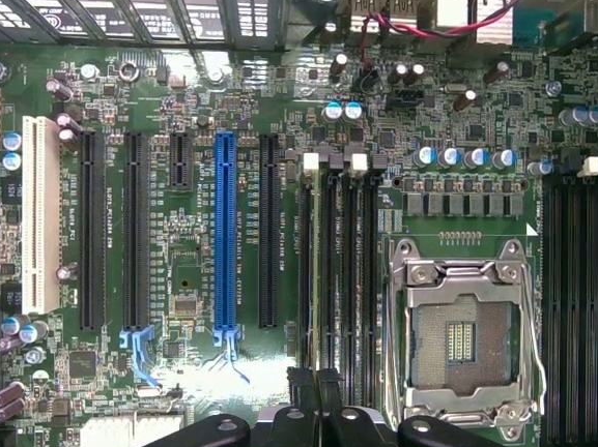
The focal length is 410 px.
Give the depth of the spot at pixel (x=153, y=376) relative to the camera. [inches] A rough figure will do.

Approximately 8 inches.

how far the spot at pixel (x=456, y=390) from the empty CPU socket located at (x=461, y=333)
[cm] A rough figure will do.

About 3 centimetres, straight-line.

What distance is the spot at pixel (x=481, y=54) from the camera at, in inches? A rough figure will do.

Around 7 inches.

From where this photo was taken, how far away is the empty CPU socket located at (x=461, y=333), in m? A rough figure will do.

Depth: 0.20 metres.

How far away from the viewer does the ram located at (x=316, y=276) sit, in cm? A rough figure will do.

I'd estimate 20 centimetres.

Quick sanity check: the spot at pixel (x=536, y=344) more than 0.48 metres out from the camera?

no

